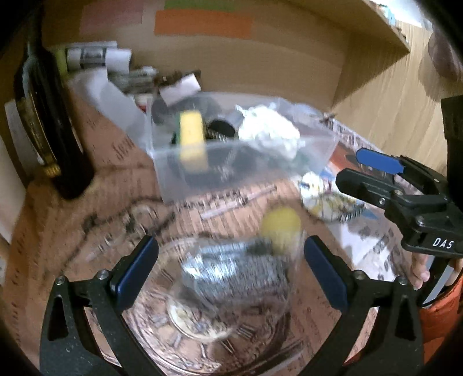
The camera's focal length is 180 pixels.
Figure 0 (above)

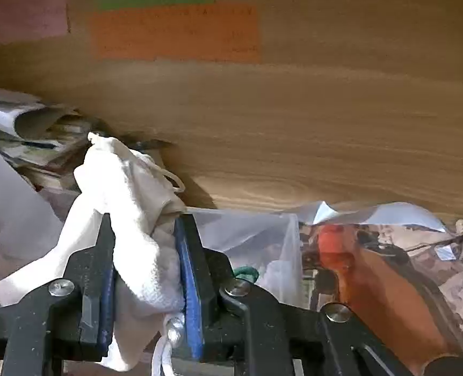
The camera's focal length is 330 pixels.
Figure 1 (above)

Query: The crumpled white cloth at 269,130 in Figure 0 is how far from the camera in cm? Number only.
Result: 22.7
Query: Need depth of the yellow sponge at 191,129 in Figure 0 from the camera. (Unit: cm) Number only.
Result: 17.7
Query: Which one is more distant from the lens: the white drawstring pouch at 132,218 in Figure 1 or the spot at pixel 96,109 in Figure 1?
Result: spot at pixel 96,109 in Figure 1
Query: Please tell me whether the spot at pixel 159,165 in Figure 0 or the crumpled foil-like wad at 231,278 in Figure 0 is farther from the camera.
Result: spot at pixel 159,165 in Figure 0
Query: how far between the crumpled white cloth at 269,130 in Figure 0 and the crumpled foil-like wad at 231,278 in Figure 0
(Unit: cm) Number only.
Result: 18.7
